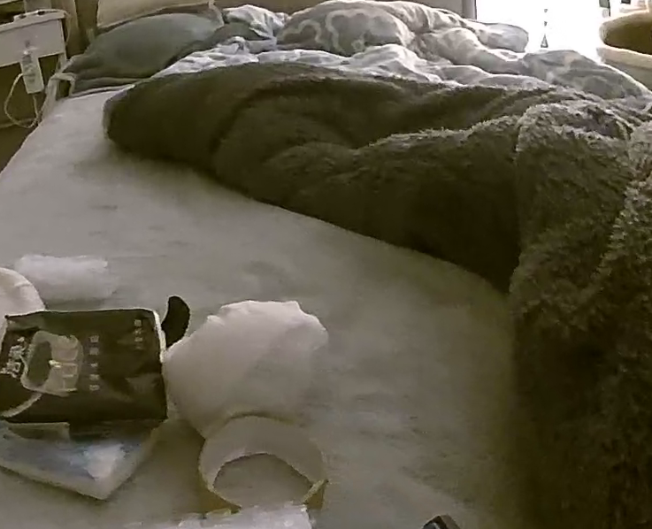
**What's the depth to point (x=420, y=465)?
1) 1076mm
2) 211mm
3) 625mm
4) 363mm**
2

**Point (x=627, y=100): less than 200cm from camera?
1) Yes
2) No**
1

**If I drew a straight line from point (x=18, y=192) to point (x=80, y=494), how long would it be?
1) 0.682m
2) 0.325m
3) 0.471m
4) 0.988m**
3

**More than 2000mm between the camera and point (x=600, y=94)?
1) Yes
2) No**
2

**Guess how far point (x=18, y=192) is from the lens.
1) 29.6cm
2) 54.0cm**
2

